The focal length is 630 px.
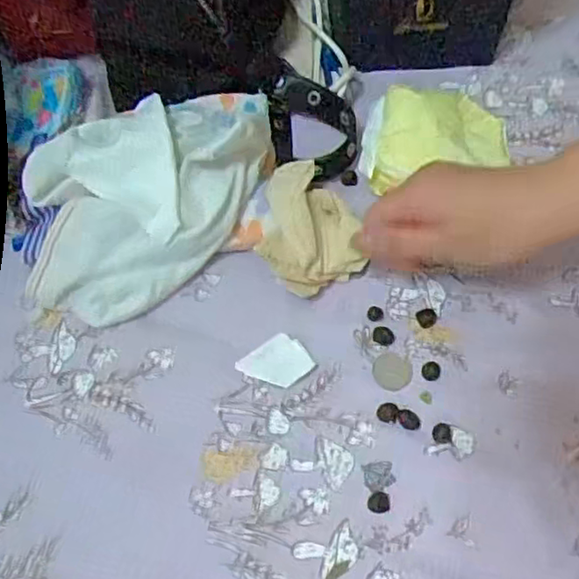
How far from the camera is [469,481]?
370 millimetres

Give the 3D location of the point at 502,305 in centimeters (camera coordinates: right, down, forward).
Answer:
(14.0, 1.1, 41.4)

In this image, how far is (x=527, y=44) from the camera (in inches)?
19.76

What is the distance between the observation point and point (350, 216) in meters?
0.426

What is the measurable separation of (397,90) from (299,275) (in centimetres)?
15.4

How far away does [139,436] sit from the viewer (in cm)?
38.4

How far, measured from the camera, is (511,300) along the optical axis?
1.361ft

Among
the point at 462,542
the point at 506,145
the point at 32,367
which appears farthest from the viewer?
the point at 506,145

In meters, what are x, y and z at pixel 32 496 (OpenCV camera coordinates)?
(-0.153, 0.124, 0.374)

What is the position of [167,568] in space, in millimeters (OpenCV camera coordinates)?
(-69, 158, 354)

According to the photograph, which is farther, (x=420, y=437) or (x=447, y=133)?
(x=447, y=133)

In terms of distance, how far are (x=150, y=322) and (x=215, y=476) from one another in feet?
0.360

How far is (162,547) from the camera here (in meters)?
0.358

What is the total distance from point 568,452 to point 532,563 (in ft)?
0.224

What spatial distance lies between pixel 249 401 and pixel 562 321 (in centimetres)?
21.0

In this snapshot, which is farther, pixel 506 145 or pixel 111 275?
pixel 506 145

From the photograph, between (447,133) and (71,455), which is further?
(447,133)

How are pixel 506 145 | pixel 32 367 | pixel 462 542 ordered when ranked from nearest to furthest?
pixel 462 542 → pixel 32 367 → pixel 506 145

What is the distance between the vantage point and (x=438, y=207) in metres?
0.366

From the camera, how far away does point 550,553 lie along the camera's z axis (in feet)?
1.169

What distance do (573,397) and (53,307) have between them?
338mm

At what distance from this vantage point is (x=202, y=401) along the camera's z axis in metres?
0.391

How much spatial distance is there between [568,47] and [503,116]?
0.089 meters
